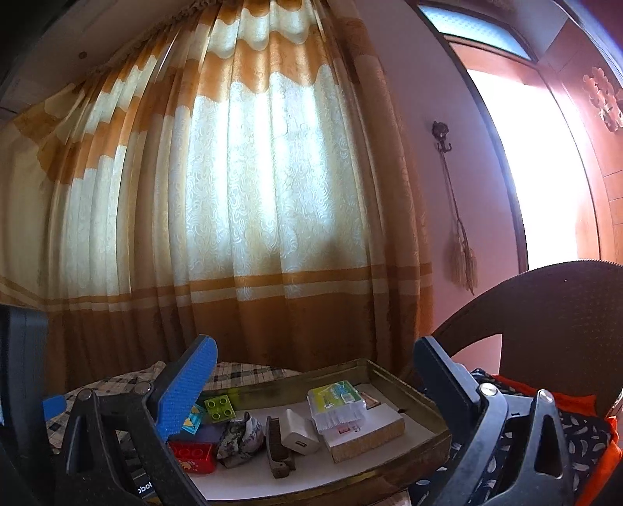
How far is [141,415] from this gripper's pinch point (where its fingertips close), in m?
0.10

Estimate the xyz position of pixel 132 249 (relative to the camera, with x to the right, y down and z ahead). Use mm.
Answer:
(-628, -65, 653)

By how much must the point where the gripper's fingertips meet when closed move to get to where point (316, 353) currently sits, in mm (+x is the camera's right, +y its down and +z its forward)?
(7, 192, 487)

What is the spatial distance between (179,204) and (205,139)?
0.23 meters

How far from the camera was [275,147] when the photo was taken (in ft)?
2.04

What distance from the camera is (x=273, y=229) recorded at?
0.66 meters

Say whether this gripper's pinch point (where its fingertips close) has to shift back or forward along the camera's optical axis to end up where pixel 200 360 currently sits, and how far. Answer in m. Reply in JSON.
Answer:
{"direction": "back", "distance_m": 0.040}

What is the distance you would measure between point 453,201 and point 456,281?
10.22 inches

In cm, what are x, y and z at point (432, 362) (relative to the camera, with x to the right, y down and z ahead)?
(4.9, 3.9, 8.6)

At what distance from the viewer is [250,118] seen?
643 millimetres

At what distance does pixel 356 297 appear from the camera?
592 mm

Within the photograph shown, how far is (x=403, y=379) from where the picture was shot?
446 millimetres

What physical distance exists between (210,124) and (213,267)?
49.5 cm

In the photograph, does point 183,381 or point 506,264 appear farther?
point 506,264

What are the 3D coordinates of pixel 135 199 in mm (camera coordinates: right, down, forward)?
(-633, -246, 652)

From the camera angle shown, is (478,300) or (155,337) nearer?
(478,300)

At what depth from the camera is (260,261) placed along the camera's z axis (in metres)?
0.65

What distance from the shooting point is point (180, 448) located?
17.2cm

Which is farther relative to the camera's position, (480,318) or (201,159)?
(201,159)

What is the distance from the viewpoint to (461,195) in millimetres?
656

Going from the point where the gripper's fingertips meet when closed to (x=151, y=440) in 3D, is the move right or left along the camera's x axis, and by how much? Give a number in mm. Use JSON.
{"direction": "left", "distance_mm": 47}

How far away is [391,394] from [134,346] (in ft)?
2.90

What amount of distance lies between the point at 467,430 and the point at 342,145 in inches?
25.44

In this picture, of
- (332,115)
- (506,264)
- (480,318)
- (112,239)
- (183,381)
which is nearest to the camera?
(183,381)

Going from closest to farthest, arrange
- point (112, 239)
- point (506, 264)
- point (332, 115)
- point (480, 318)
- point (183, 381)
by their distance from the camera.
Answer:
point (183, 381) < point (480, 318) < point (332, 115) < point (506, 264) < point (112, 239)

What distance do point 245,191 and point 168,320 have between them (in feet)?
1.60

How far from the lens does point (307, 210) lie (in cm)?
64.3
